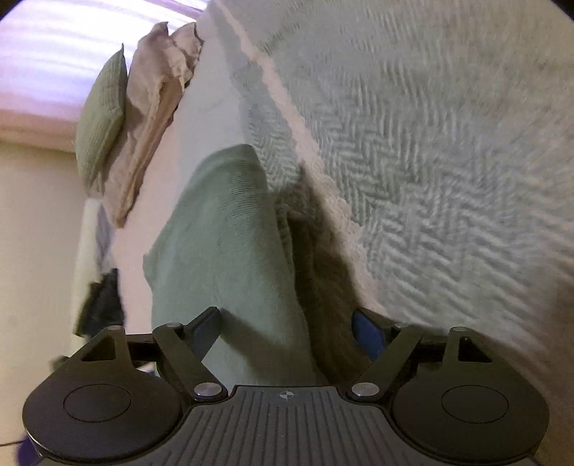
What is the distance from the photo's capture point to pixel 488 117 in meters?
0.103

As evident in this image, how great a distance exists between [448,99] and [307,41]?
20.0 cm

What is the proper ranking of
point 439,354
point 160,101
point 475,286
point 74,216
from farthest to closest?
point 74,216 → point 160,101 → point 475,286 → point 439,354

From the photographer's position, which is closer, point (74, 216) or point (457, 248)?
point (457, 248)

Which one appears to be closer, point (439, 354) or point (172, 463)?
point (172, 463)

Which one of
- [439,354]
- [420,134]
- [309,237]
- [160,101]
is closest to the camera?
[439,354]

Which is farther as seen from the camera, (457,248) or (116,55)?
(116,55)

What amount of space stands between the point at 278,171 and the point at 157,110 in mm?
610

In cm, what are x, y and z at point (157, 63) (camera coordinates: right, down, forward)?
(-37.8, -54.8, 57.5)

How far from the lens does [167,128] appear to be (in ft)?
2.184

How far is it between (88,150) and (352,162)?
3.043 ft

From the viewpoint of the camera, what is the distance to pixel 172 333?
0.085 metres

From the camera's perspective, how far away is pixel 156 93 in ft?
1.893

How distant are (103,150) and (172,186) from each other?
1.496 feet

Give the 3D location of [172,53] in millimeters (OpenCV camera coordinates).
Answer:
(-353, -611, 606)

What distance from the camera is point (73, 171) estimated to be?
5.387 feet

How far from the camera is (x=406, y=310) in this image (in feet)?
0.447

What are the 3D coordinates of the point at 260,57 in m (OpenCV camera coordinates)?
(-0.036, -0.279, 0.313)

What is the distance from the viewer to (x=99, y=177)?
0.812 metres

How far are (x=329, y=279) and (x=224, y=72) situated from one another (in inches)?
17.42

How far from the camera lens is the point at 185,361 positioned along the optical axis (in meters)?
0.069

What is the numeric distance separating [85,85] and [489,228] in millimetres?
2277

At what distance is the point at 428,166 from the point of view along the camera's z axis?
0.134 m
